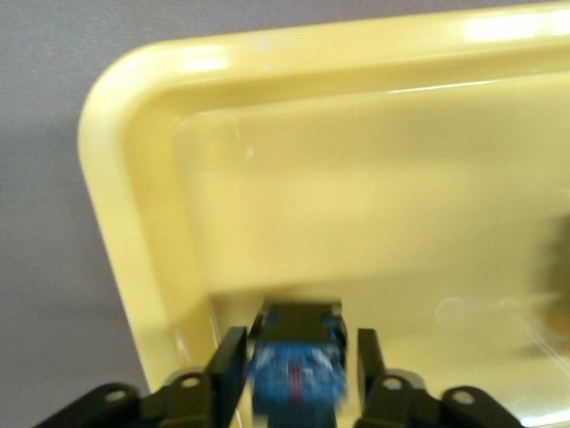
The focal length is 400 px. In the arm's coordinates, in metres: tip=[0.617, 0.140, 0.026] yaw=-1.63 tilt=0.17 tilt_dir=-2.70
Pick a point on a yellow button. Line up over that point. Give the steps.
Yellow button: pixel (297, 368)
Going straight down, the gripper lands at: (304, 350)
Gap right in the image ≈ -0.003 m
Gap up in the image ≈ 0.009 m (as if seen from straight overhead; perspective puts the point's pixel below the landing spot)
Image right, in the arm's axes = (cos(yaw), sin(yaw)) = (cos(-1.63), sin(-1.63)) = (-0.059, -0.998)
Image up, in the arm's axes = (-sin(yaw), cos(yaw)) = (0.998, -0.059)
Move = gap right × image right + gap up × image up = -0.003 × (-0.059, -0.998) + 0.009 × (0.998, -0.059) = (0.009, 0.002) m
Goal = tip + move = (0.617, 0.140) + (0.009, 0.002) = (0.626, 0.142) m
Distance to move = √(0.009² + 0.002²) = 0.009 m
Lined up before moving (within 0.02 m)? 0.009 < 0.02, so yes
